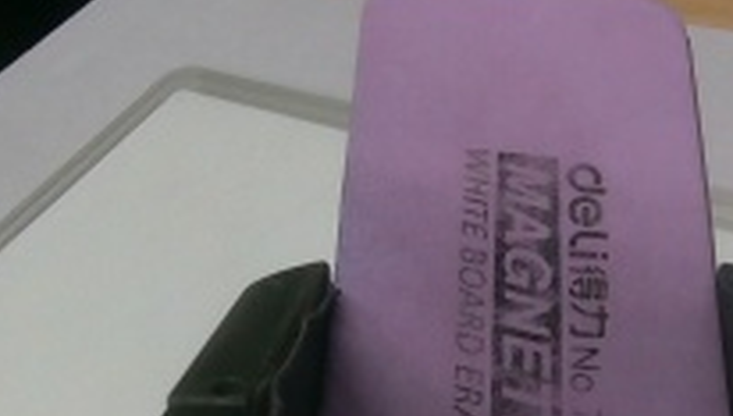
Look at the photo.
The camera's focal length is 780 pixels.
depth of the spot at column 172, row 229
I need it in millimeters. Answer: 359 mm
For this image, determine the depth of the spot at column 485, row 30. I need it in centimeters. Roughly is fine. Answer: 12 cm
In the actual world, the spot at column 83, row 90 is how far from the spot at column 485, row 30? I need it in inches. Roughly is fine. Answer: 17 in
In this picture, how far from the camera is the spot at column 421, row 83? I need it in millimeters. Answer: 111 mm
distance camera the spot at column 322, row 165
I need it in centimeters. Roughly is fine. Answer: 36 cm
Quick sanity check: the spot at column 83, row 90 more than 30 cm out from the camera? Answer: yes
